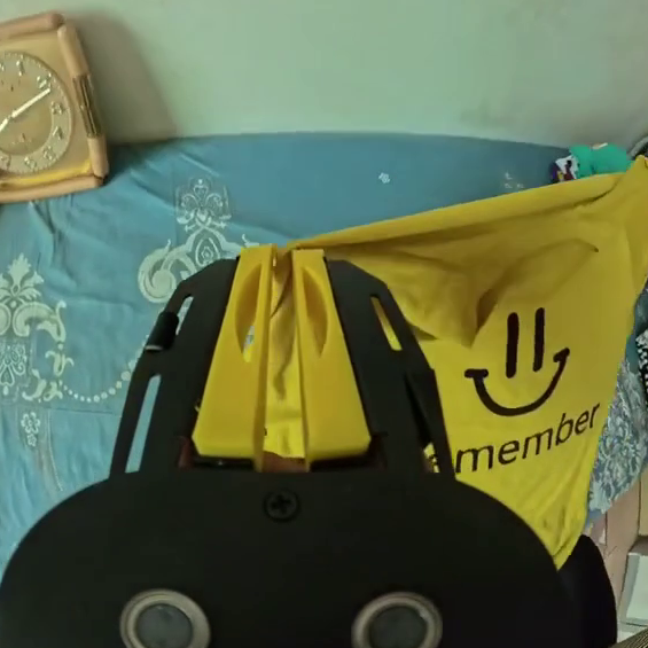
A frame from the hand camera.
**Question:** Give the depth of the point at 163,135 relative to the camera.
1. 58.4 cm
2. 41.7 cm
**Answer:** 1

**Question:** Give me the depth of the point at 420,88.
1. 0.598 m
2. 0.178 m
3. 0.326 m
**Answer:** 1

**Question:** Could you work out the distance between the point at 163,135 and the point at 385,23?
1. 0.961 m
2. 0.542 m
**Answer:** 2

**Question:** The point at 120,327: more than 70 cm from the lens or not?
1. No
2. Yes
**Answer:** 1

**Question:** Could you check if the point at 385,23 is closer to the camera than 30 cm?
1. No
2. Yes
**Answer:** 1

